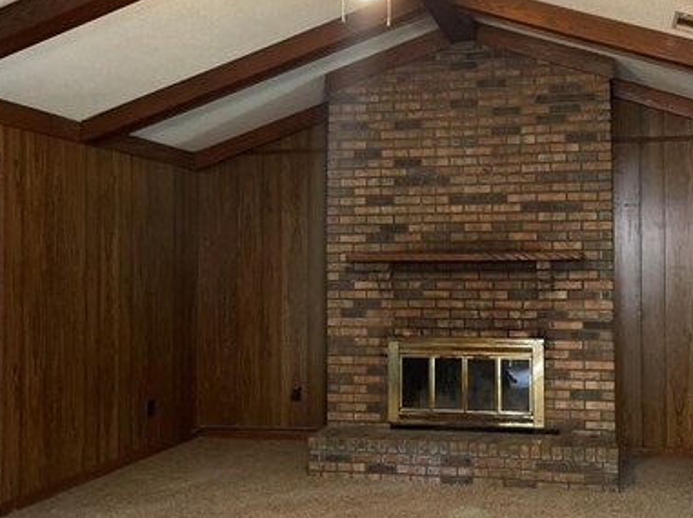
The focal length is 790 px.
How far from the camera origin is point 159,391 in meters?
6.15

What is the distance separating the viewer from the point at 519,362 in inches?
206

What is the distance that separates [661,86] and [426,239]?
198 centimetres

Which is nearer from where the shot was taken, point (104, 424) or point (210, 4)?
point (210, 4)

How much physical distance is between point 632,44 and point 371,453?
2991 mm

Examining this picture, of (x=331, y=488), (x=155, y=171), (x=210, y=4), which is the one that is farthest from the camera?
(x=155, y=171)

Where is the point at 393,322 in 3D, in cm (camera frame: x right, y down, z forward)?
(34, 44, 554)

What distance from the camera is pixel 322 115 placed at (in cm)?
638

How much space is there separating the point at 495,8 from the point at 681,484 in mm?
3137

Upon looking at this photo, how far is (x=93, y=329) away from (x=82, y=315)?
0.15 metres

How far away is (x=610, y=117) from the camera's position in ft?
17.1

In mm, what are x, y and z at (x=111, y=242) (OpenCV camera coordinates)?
(-1572, -115, 5533)

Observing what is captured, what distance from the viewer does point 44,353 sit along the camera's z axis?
4.89 meters

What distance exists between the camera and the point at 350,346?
18.4 feet

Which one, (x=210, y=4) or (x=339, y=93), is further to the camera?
(x=339, y=93)

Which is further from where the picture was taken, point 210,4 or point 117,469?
point 117,469

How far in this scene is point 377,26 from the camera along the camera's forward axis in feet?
15.5

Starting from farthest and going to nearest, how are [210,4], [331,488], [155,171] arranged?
[155,171]
[331,488]
[210,4]

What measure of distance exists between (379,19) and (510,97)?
47.1 inches

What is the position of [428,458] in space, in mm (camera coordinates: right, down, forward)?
(530, 1281, 5085)

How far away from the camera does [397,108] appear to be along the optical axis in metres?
5.59

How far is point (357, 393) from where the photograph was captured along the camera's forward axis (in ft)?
18.3

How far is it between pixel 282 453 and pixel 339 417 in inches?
26.2
